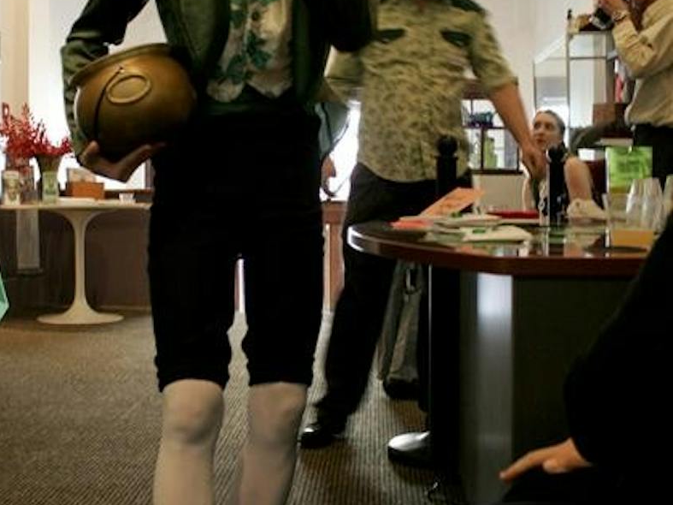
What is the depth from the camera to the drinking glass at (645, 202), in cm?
191.5
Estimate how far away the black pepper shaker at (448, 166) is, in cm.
276.6
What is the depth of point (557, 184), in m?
2.41
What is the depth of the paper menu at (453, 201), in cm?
228.9
